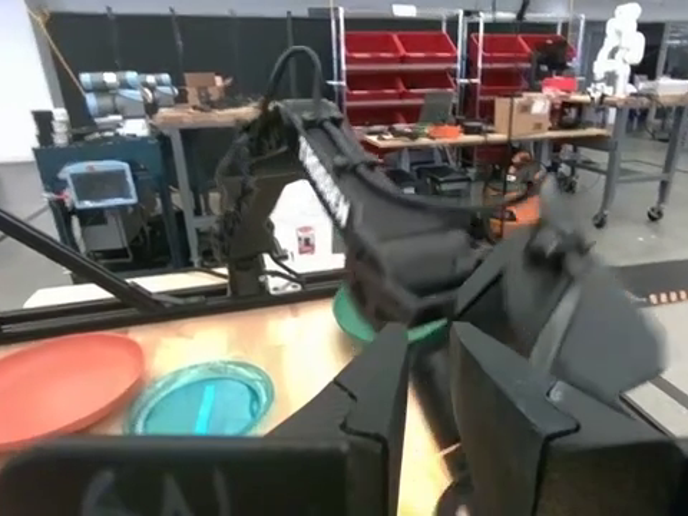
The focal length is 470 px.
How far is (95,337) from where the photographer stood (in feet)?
2.040

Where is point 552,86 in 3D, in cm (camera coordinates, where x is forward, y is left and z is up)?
(369.1, -172.7, 141.8)

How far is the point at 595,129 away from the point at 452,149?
3.375ft

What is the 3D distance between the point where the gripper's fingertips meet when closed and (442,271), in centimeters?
13.8

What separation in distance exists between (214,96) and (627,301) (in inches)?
124.60

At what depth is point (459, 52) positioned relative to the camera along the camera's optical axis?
4.282 meters

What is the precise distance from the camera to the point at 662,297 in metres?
2.337

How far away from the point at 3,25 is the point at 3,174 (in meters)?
1.361

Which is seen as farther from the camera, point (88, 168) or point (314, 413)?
point (88, 168)

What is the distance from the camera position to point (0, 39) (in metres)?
4.437

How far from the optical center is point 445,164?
349.9cm

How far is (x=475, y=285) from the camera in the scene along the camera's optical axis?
0.211 meters

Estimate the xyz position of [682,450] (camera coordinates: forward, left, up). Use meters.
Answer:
(0.033, -0.026, -0.015)

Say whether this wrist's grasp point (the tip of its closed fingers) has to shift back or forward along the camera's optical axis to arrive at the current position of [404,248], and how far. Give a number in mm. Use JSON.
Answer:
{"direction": "forward", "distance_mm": 142}

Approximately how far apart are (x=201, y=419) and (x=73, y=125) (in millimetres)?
2719

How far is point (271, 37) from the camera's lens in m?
4.352

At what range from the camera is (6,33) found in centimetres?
443.1

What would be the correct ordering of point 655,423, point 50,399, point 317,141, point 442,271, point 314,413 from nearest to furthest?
point 314,413
point 442,271
point 317,141
point 655,423
point 50,399

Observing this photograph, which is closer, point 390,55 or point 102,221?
point 102,221

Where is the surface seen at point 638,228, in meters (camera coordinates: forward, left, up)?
(3.291, -2.214, 0.222)

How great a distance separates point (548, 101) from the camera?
306.0 centimetres

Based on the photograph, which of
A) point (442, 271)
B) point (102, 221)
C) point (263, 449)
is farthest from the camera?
point (102, 221)

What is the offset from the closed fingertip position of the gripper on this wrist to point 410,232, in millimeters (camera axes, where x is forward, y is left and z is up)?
(156, -20, 34)

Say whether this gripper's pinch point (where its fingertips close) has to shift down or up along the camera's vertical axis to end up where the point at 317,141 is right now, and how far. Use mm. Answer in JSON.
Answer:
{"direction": "up", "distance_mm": 107}

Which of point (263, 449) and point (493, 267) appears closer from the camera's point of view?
point (263, 449)

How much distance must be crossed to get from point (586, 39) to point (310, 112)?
18.743ft

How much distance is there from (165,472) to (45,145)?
2957 millimetres
